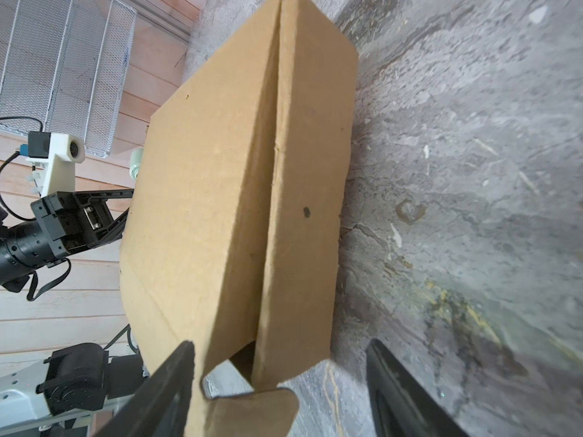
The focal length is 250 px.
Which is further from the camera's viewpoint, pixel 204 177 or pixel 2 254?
pixel 2 254

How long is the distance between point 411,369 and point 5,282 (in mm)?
444

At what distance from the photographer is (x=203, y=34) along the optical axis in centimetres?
53.9

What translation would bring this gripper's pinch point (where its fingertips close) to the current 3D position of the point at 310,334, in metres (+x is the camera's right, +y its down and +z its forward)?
(0.016, 0.008, 0.036)

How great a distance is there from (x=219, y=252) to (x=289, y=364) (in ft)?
0.202

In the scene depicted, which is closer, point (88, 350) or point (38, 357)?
point (88, 350)

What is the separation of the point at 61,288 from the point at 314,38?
828 mm

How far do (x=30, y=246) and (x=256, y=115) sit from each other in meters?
0.340

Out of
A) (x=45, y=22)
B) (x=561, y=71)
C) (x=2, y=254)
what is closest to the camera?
(x=561, y=71)

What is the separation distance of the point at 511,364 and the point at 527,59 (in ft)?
0.358

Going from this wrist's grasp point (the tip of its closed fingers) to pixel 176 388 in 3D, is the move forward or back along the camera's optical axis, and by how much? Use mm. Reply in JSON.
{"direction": "back", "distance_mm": 19}

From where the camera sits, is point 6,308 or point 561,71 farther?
point 6,308

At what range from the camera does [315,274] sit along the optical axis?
0.129 m

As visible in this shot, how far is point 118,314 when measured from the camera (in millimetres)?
699

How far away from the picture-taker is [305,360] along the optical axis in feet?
0.423

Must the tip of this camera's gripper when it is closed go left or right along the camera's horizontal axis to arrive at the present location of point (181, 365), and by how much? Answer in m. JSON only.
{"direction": "left", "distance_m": 0.031}

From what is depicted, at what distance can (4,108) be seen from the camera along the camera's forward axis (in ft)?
1.459

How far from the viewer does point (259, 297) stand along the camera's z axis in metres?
0.117

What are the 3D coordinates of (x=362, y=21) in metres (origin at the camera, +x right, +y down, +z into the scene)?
(0.049, -0.129, 0.172)

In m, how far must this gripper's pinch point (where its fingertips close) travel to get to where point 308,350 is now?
0.042

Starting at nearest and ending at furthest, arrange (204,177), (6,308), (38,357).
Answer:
(204,177) → (6,308) → (38,357)

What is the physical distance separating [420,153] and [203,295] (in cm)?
12.7

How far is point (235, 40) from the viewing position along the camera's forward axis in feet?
0.458

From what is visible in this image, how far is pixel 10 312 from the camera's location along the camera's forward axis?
0.556 m

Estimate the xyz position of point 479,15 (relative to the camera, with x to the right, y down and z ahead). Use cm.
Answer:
(8.6, -8.8, 11.6)

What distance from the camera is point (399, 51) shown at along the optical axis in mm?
146

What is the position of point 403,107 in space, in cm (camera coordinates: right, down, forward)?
(6.2, -5.8, 13.9)
